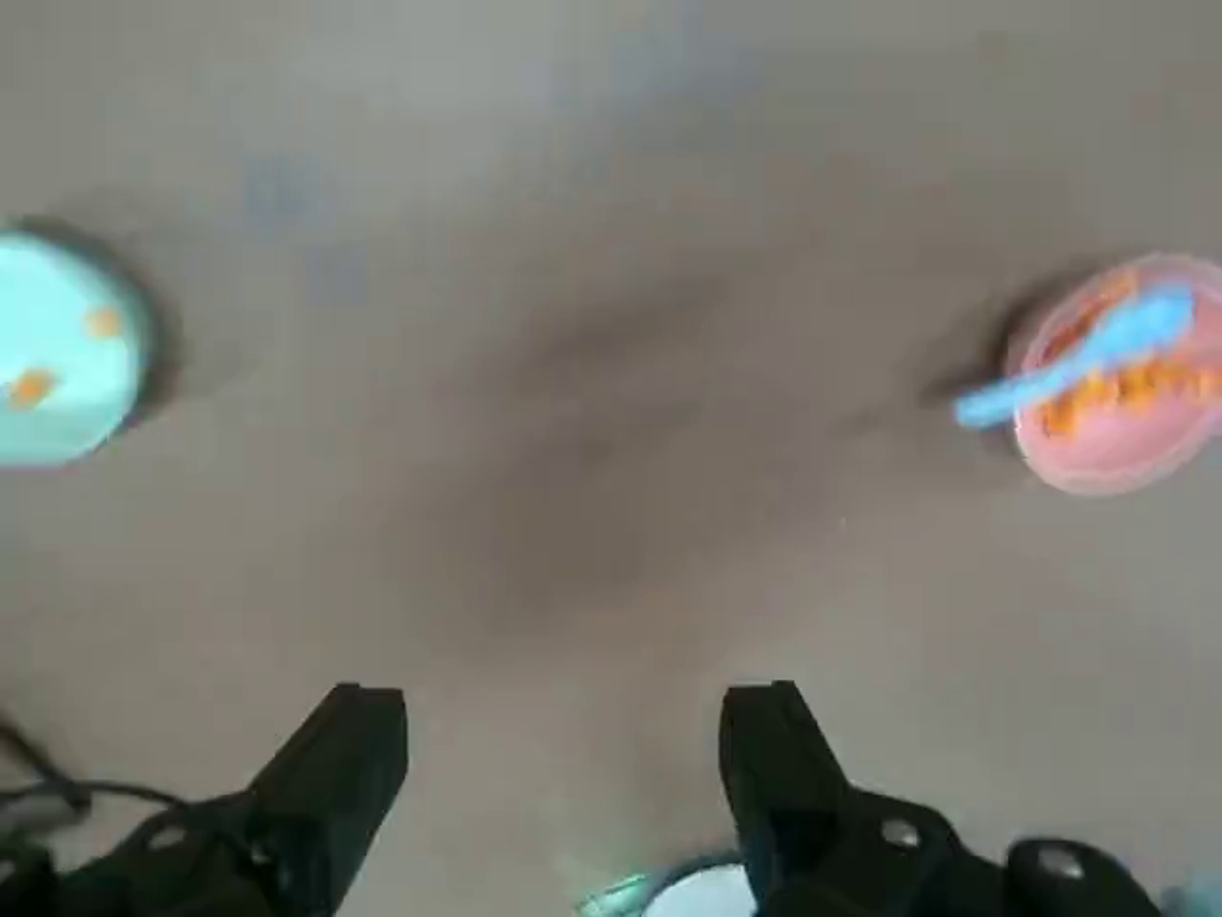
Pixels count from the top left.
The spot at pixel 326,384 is 0.0 cm above the work surface.
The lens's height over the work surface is 42.4 cm.
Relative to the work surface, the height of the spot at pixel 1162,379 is 3.1 cm.
